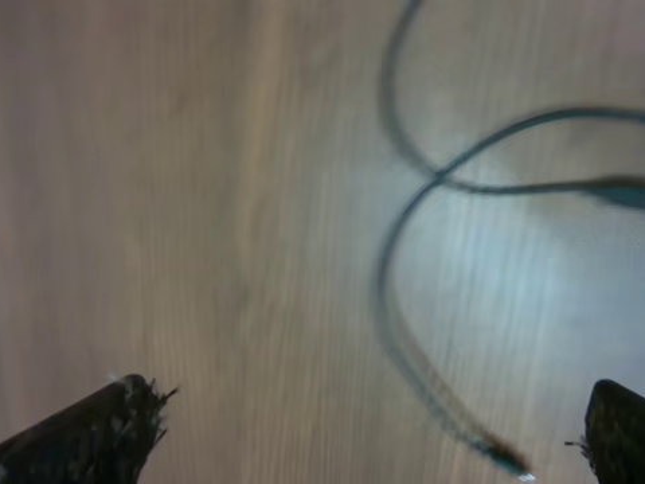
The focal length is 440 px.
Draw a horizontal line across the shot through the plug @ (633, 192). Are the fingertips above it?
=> Nope.
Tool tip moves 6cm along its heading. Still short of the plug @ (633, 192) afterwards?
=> Yep
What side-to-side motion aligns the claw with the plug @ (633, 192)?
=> Roughly 13.3cm right for the plug @ (633, 192).
